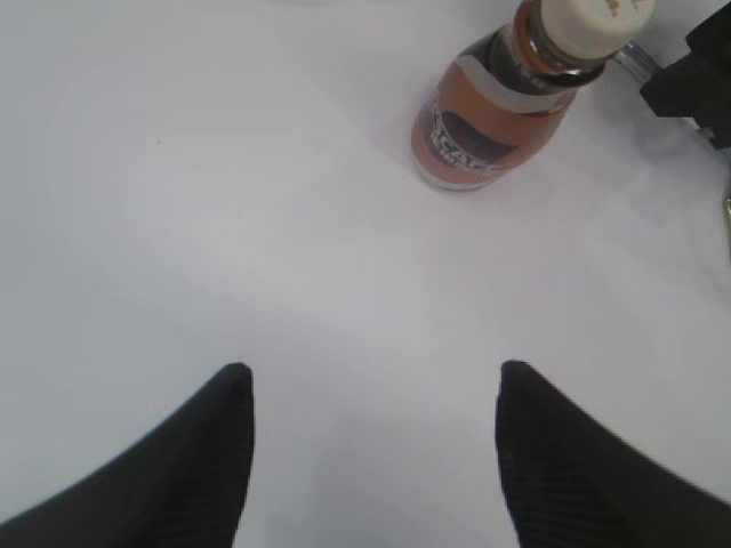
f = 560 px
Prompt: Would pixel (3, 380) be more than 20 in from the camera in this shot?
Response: No

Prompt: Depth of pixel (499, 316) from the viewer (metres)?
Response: Somewhere near 0.317 m.

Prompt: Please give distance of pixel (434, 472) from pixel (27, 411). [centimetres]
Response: They're about 20.7 cm apart.

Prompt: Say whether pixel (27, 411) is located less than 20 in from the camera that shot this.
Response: Yes

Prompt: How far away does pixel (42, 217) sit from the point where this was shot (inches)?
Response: Looks like 11.3 in.

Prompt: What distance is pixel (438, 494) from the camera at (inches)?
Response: Close to 11.9 in.

